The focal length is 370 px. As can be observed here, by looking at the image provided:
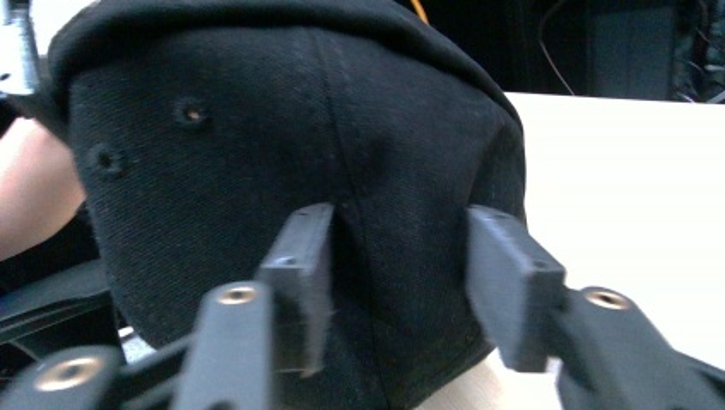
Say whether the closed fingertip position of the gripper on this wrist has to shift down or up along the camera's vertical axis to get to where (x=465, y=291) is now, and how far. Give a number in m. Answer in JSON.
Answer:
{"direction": "down", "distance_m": 0.021}

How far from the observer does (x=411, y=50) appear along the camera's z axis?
12.6cm

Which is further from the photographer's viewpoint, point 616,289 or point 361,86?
point 616,289

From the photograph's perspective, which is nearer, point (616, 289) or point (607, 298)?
point (607, 298)

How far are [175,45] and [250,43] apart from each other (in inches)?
0.77

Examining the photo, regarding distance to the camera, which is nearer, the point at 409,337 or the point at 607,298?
the point at 607,298

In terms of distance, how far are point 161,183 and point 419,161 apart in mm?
78

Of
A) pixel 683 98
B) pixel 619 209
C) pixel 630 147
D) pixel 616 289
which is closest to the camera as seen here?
pixel 616 289

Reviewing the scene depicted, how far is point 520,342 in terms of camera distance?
0.240 ft

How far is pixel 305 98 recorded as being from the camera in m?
0.11

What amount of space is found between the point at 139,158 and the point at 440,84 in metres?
0.10

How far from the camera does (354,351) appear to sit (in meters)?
0.13

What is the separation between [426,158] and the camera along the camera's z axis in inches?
4.79

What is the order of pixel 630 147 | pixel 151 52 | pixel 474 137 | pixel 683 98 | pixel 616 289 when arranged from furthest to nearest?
1. pixel 683 98
2. pixel 630 147
3. pixel 616 289
4. pixel 474 137
5. pixel 151 52

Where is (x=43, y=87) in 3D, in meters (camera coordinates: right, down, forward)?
(-0.081, -0.030, 0.094)

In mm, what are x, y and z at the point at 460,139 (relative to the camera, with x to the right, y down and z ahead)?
(30, -20, 114)

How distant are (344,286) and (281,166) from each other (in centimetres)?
4.0

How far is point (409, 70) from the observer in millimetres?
125

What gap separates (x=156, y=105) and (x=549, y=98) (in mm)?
585

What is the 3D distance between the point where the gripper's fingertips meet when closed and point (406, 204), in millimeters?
12

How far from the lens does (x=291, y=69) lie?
10.6 cm

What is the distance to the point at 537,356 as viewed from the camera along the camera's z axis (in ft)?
0.24

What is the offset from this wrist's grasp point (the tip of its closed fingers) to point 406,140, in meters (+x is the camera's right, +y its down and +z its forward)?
(0.005, -0.027, 0.007)

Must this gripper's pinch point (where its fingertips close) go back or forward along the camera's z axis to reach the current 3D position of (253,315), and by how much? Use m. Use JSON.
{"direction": "back", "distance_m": 0.051}

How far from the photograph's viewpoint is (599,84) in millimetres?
1313

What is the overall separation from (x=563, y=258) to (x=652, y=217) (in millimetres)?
76

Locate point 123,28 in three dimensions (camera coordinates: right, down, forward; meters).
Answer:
(-0.060, -0.044, 0.092)
